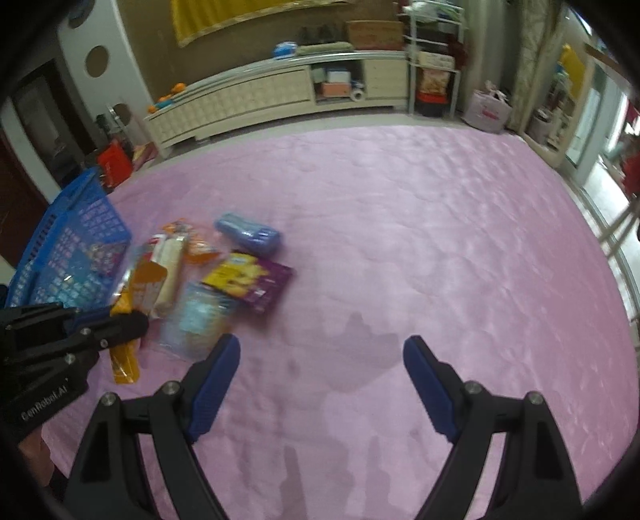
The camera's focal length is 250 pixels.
Prompt: Could you estimate how far pixel x=493, y=408 is from the camera?
Response: Looks like 5.5 centimeters.

Prompt: I'd like to know which is nearer the camera: pixel x=230, y=317 or pixel x=220, y=252.
Response: The nearer one is pixel x=230, y=317.

Prompt: Figure out the depth difference between pixel x=466, y=210 and the closer pixel x=393, y=320
Response: That's about 4.8 centimeters.

Prompt: How far into the scene is pixel x=169, y=369, counting from the camera?
Response: 18.3 centimeters, roughly.

Prompt: Depth to pixel x=181, y=281, please.
Response: The camera is 23.3 centimeters from pixel x=181, y=281.

Prompt: I'm wondering how far pixel x=230, y=317 is from pixel x=493, y=408.
Response: Around 20.0 centimeters.

Prompt: Length of the straight line joining pixel x=220, y=252 and pixel x=169, y=369?
Response: 12.9 centimeters

